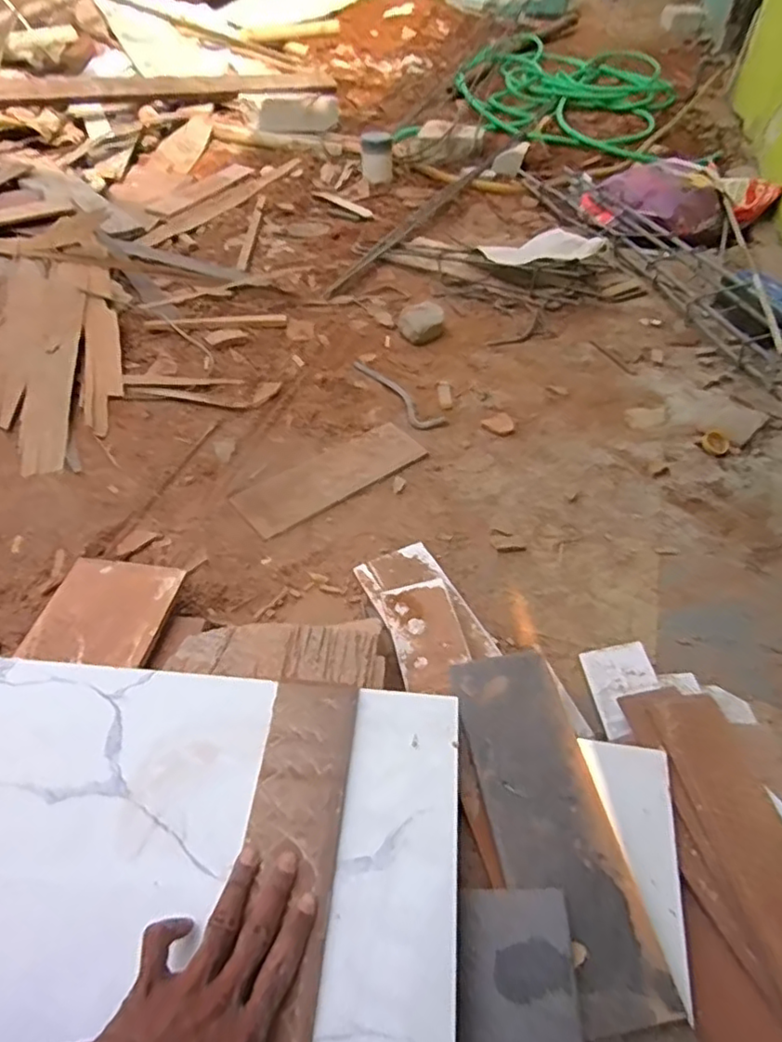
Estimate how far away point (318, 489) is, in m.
0.900
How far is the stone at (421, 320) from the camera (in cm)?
121.6
